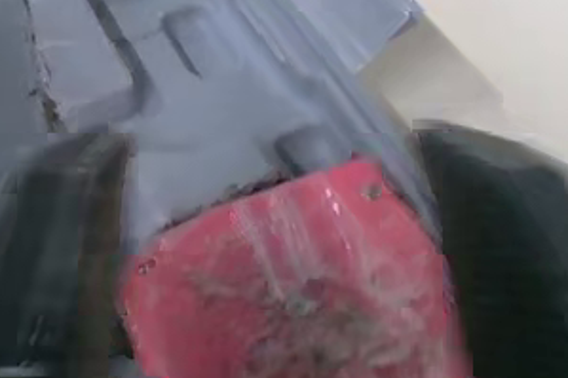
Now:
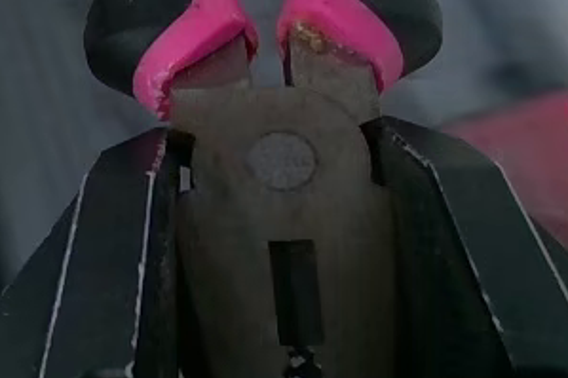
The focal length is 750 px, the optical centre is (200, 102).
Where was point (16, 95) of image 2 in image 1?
out of view
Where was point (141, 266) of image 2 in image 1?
on the gripper
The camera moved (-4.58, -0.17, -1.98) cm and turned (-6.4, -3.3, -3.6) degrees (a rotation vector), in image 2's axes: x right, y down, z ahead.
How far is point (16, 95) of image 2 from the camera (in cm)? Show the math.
Match in image 1: out of view, so can't triangulate
Depth by eye ≈ 18.5 cm
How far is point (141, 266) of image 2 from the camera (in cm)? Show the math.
Match in image 1: it moves with the camera, so can't triangulate
Depth by eye ≈ 6.4 cm
